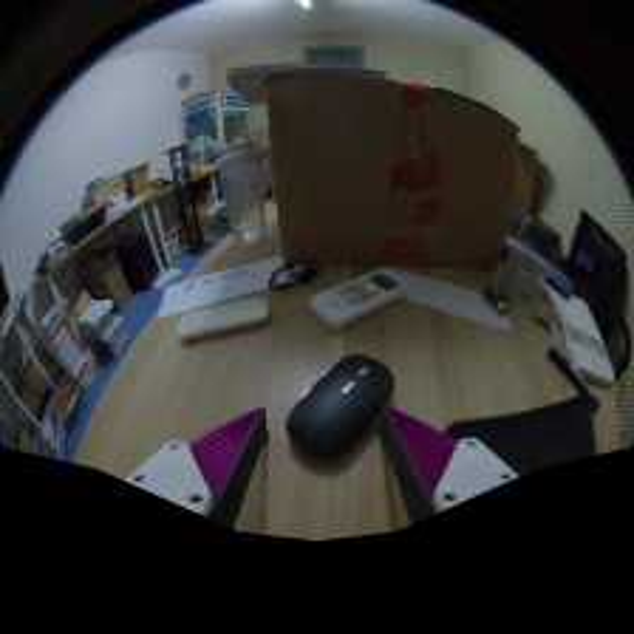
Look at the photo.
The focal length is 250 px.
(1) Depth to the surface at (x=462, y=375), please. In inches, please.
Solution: 8.6 in
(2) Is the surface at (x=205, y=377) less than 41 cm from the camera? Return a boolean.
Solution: true
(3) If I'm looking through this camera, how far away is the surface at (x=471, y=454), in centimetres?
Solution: 8.0 cm
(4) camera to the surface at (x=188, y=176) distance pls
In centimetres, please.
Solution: 196.5 cm
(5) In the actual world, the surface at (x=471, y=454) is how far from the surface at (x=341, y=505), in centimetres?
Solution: 10.7 cm
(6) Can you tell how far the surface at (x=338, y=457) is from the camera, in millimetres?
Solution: 169 mm
